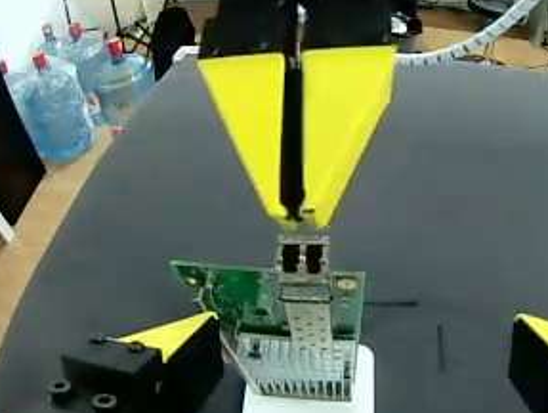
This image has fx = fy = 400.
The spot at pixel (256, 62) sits 10.3 cm from the camera.
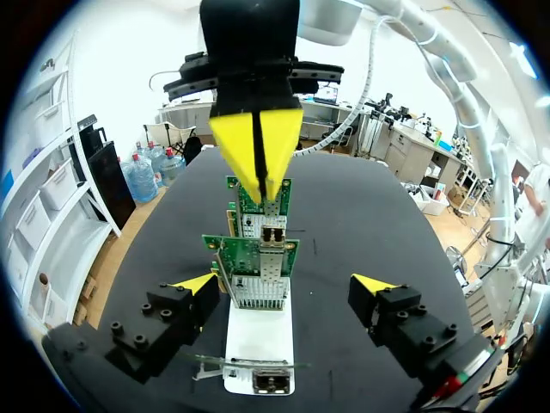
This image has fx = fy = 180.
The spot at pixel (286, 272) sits 13.8 cm from the camera.
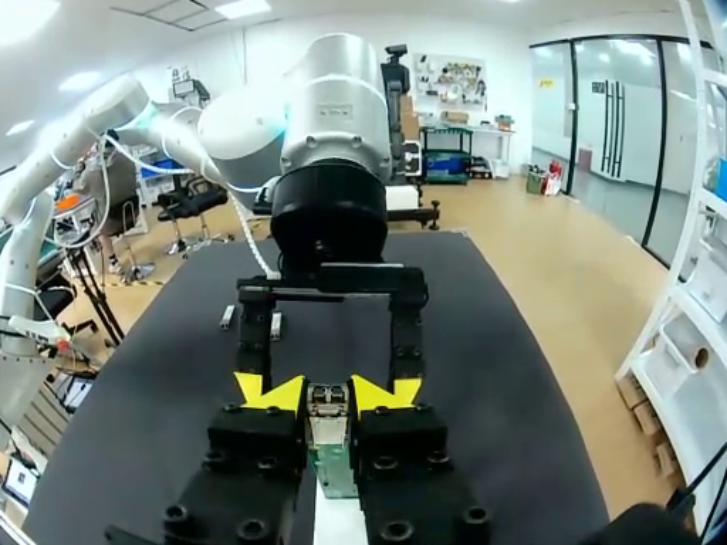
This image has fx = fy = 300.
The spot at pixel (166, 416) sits 28.6 cm from the camera.
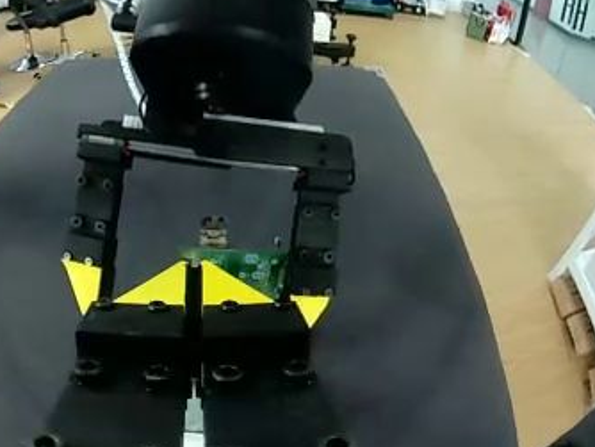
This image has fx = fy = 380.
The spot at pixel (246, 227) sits 40.2 cm from the camera.
